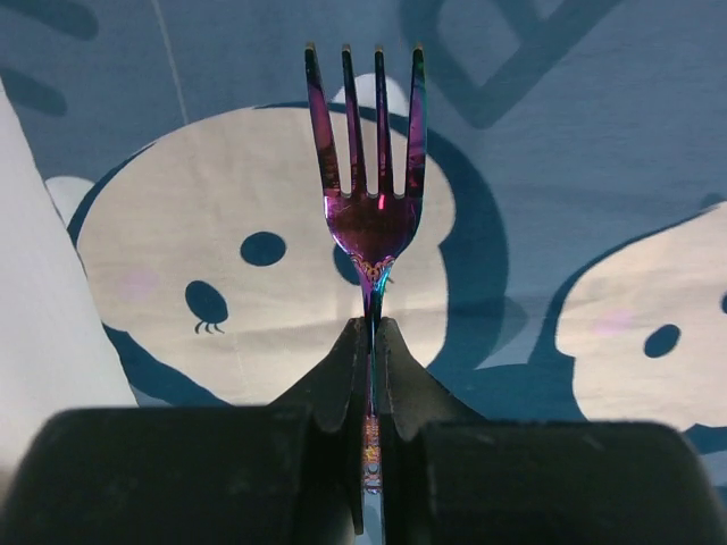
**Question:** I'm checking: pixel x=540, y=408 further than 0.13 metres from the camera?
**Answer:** yep

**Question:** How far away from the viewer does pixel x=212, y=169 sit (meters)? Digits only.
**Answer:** 0.138

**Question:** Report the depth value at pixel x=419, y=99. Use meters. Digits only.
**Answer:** 0.111

